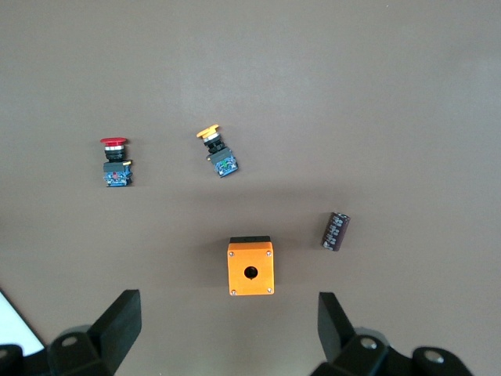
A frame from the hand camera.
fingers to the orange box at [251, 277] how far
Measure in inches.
13.0
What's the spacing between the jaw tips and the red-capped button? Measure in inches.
15.7
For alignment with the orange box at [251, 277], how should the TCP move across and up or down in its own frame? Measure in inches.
right: 0.5 / down: 4.7
